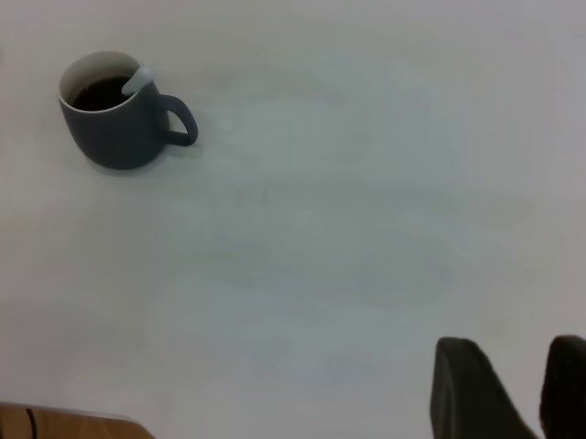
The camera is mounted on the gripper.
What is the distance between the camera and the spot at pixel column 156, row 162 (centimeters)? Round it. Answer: Around 59 centimeters.
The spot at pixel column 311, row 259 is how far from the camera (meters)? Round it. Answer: About 0.53 meters.
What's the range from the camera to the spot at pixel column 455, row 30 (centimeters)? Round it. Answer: Around 68 centimeters.
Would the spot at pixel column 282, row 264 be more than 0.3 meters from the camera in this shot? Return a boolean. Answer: True
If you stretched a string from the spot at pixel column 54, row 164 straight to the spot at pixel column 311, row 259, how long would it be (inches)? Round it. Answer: roughly 12 inches
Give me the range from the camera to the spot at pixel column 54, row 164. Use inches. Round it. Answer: 23 inches, roughly.
